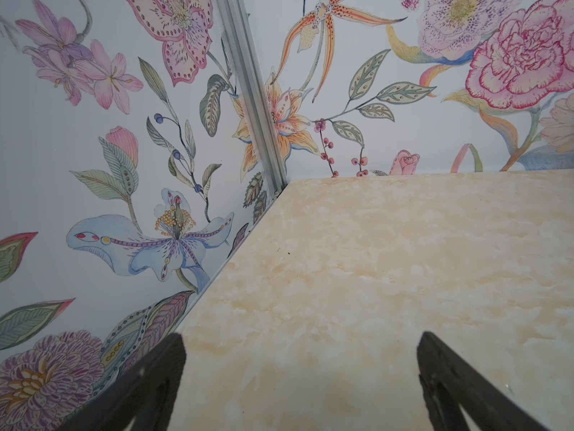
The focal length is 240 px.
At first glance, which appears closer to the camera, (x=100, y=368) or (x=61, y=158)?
(x=61, y=158)

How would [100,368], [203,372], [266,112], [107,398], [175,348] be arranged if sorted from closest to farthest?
[107,398], [175,348], [203,372], [100,368], [266,112]

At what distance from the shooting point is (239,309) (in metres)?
0.287

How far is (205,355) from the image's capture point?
250 mm

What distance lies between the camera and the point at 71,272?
0.254 metres

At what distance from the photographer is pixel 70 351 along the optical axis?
255mm

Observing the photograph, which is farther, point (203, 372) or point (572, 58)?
point (572, 58)

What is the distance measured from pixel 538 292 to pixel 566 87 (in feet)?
1.005

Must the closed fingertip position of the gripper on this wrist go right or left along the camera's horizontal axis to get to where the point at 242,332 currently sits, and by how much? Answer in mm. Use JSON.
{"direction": "left", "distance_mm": 52}

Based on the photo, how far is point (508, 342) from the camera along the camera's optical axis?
0.185 m

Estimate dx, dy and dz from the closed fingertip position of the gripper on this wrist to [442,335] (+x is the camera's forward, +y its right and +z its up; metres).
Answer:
(0.107, 0.129, -0.049)

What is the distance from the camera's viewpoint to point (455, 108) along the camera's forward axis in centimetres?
37.9

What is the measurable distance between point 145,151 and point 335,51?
1.100 feet

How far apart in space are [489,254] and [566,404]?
0.448 feet

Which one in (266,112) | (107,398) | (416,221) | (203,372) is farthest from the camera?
(266,112)

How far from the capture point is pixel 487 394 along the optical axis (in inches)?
2.47

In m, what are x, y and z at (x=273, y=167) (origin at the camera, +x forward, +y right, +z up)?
(0.545, -0.028, 0.102)

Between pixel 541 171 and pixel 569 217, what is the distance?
11.9cm

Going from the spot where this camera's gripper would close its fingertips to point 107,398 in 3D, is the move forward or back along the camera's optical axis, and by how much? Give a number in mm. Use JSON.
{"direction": "back", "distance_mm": 28}

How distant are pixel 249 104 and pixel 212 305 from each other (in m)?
0.360

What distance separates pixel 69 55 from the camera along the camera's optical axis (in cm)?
24.3

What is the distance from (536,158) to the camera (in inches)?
14.61

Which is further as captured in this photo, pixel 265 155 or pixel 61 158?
pixel 265 155

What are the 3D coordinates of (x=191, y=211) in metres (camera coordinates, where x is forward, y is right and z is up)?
(0.380, -0.144, 0.007)

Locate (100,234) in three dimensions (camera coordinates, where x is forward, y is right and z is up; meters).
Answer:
(0.274, -0.200, -0.019)

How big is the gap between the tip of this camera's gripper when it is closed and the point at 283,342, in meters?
0.157

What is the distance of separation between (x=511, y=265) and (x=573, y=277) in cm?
4.5
